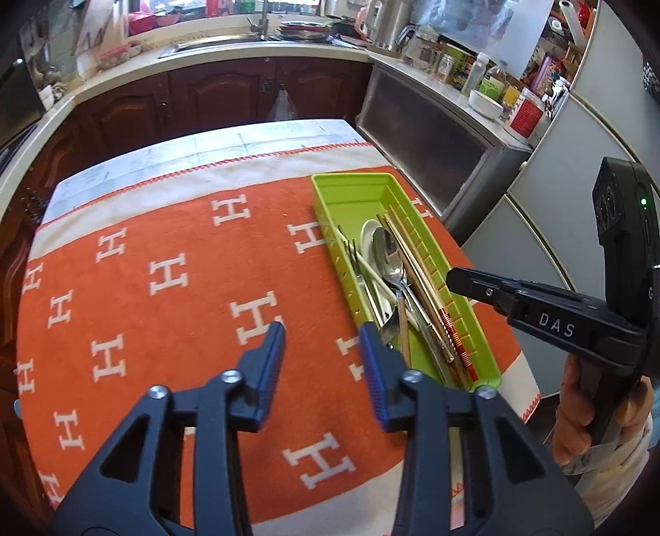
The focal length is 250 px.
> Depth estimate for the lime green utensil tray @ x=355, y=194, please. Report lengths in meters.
The camera is 0.344 m from the lime green utensil tray @ x=355, y=194.
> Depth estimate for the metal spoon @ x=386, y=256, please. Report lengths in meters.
The camera is 0.275 m from the metal spoon @ x=386, y=256.
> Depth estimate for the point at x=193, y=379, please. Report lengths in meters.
The camera is 0.193 m from the point at x=193, y=379.
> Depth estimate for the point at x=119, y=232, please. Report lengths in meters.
The camera is 0.261 m from the point at x=119, y=232.
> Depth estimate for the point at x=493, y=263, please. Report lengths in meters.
The camera is 0.594 m from the point at x=493, y=263.
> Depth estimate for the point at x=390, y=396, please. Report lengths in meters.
The camera is 0.070 m from the point at x=390, y=396.
